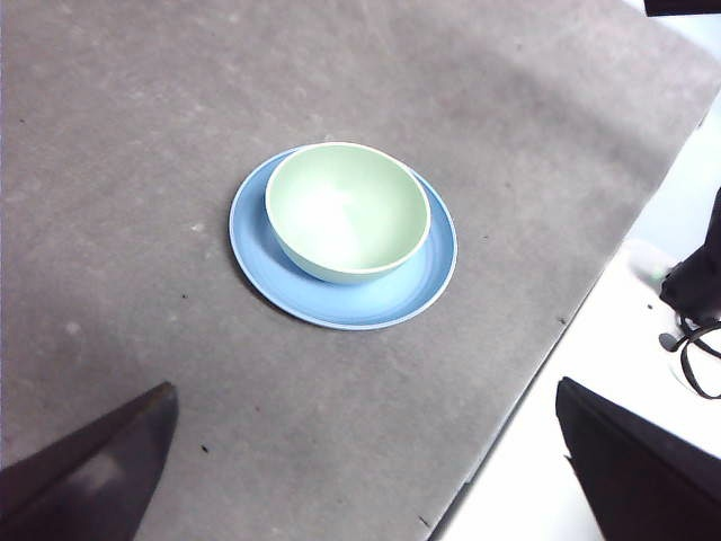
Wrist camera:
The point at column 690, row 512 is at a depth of 3.0 inches.
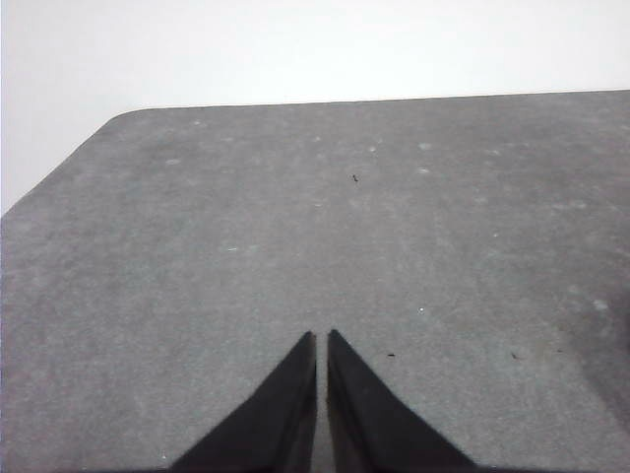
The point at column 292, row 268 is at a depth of 13.6 inches.
